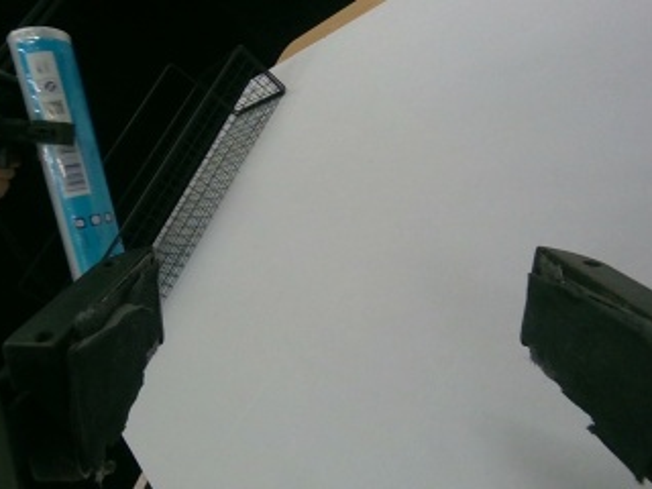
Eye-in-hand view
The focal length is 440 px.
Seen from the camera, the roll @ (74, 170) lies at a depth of 17.8 inches.
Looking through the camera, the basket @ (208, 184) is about 22.1 inches away.
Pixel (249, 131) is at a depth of 22.0 inches.
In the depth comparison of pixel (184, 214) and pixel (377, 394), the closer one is pixel (377, 394).
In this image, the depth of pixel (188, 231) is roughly 20.7 inches.
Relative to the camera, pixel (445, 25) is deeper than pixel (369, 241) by 3.0 inches.
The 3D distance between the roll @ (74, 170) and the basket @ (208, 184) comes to 6.2 inches.
